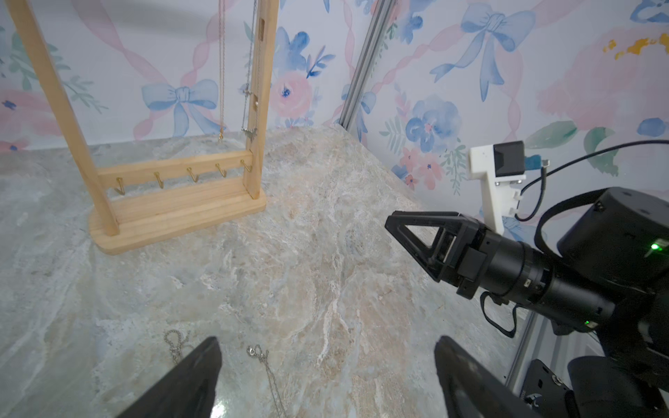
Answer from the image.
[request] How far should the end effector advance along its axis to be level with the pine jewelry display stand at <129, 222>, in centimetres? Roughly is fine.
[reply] 23cm
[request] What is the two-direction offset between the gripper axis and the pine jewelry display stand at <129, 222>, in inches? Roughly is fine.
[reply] Left: 11in, down: 3in
